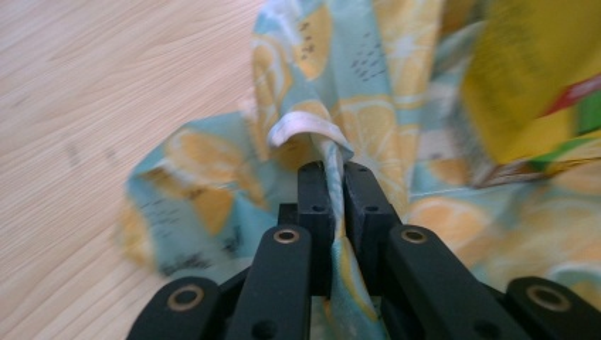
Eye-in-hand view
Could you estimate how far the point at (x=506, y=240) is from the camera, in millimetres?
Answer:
roughly 124 millimetres
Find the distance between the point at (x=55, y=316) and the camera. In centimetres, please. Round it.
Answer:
roughly 14 centimetres
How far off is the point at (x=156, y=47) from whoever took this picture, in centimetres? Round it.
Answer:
roughly 21 centimetres
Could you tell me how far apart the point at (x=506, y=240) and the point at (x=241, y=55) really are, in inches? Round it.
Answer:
roughly 7 inches
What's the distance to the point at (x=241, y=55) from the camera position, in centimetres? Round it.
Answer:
roughly 20 centimetres
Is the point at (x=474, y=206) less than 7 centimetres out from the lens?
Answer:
no
